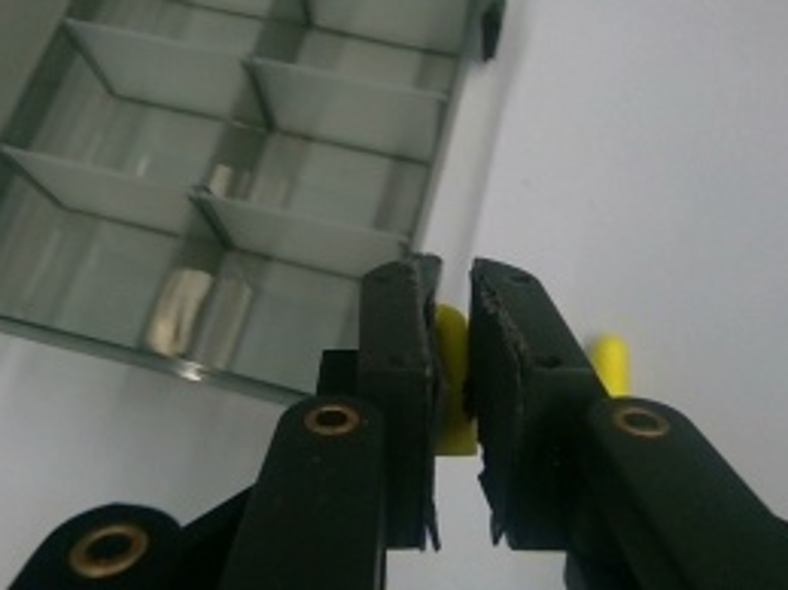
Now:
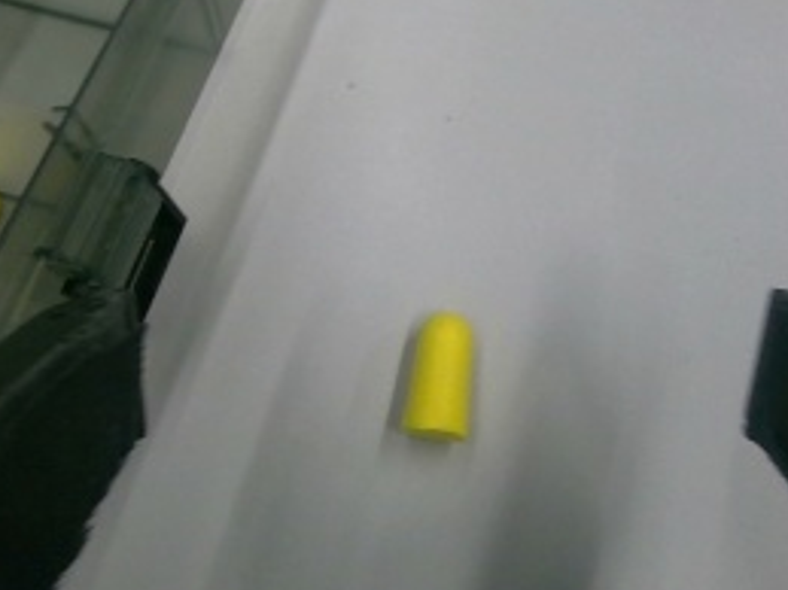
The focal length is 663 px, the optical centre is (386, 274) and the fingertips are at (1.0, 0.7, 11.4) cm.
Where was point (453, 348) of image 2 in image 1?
[619, 357]
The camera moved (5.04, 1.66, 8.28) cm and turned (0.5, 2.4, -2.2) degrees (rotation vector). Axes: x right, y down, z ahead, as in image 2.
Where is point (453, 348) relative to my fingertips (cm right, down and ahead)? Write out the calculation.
Same point in image 1: (619, 357)
Lens distortion: small
Corrected for the turn = (619, 357) rotated by (-0.5, -2.4, 2.2) degrees = (585, 370)
Parallax in x = 585 - 453 = 132 px
Pixels from centre = 585 - 386 = 199 px
Depth = (focal length × move right - pixels from centre × move ahead) / parallax = (663 × 5.04 - 199 × 8.28) / 132 = (3341.52 - 1647.72) / 132 = 1693.8 / 132 = 12.8 cm
Right of the camera = (x - centre x) × depth / focal length = (453 - 386) × 12.8 / 663 = 1.3 cm
Down from the camera = (y - centre y) × depth / focal length = (348 - 274) × 12.8 / 663 = 1.4 cm
Offset = (right, down, depth) - fingertips = (1.3, 1.4, 12.8) - (1.0, 0.7, 11.4) = (0.3, 0.7, 1.4) cm
Would the fingertips close on that exact spot? maybe
